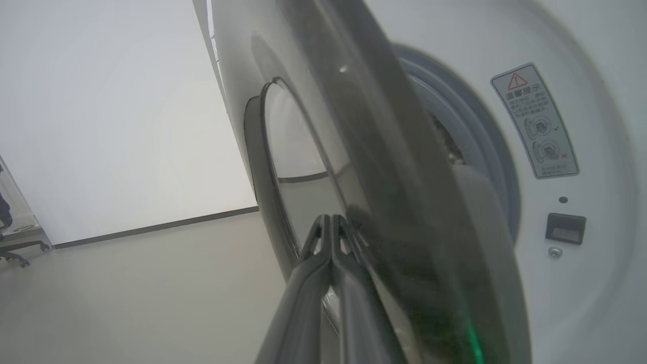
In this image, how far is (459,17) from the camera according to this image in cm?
18.3

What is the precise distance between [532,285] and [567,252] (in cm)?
4.9

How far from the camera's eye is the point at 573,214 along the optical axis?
0.173 metres

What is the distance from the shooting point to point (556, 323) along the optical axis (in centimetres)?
20.8

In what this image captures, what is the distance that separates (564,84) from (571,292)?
0.529 ft

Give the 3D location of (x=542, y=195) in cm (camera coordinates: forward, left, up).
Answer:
(18.7, -17.2, 0.4)

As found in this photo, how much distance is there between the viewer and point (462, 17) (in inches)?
7.15

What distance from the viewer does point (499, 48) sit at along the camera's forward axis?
0.173 metres

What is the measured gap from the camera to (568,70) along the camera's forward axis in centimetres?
14.7

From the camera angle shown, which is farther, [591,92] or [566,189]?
[566,189]

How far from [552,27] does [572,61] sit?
0.025 m

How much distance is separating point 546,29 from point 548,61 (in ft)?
0.063

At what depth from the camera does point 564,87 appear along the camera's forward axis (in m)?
0.153

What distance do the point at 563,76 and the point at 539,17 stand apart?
40mm

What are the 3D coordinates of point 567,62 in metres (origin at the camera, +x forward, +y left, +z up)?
(0.146, -0.155, 0.086)

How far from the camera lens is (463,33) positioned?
0.608 ft

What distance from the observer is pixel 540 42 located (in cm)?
15.3

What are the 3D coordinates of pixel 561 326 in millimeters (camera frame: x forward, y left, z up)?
(205, -211, -110)

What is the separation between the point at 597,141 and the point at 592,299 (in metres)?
0.124
